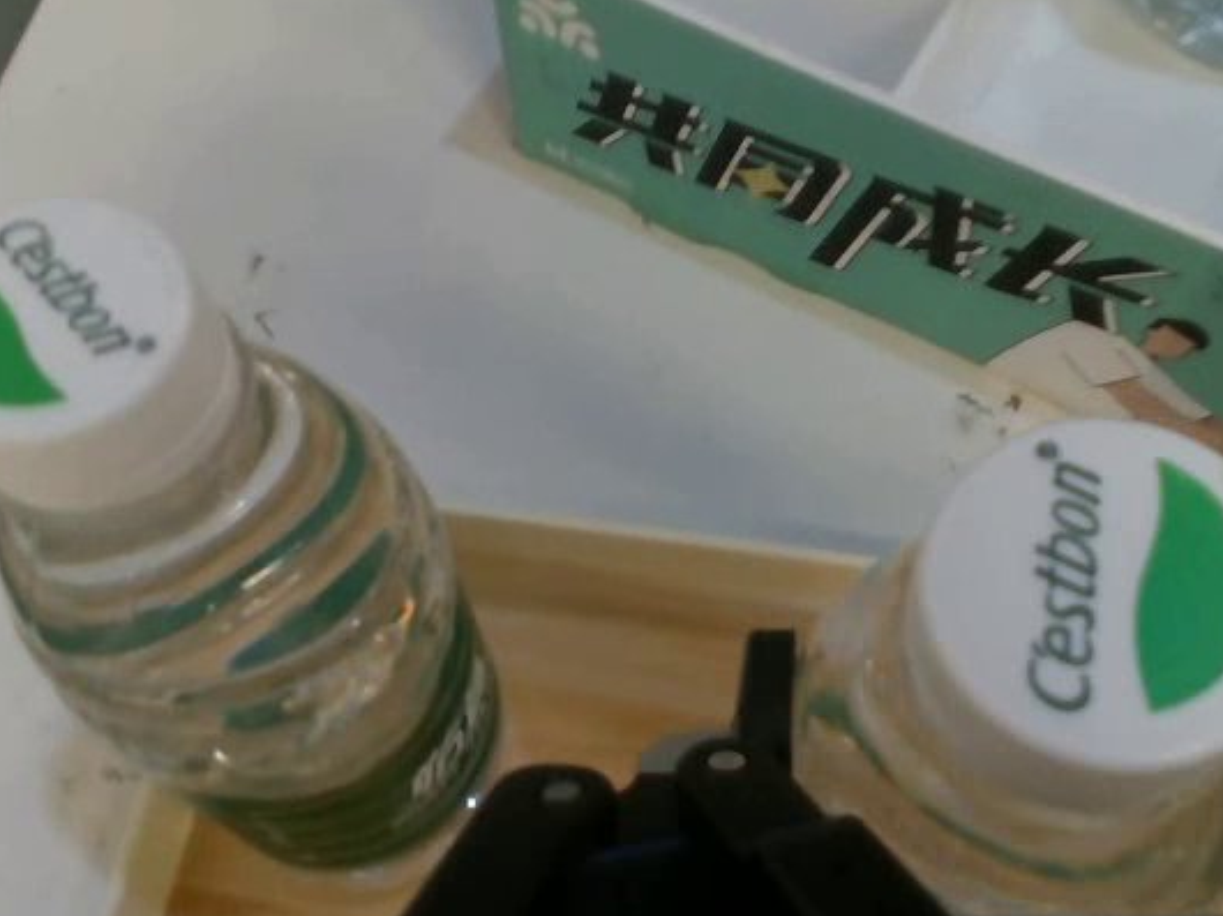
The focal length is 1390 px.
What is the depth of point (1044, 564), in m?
0.128
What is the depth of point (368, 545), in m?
0.188
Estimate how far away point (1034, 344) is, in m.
0.349
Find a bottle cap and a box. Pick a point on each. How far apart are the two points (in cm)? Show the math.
Bottle cap: at (107, 358), depth: about 14.4 cm
Box: at (850, 98), depth: about 31.0 cm
Offset across the image: about 11.5 cm
Depth offset = 31.0 - 14.4 = 16.6 cm
Straight-line distance = sqrt(offset across the image^2 + depth offset^2) = sqrt(11.5^2 + 16.6^2) = 20.2 cm
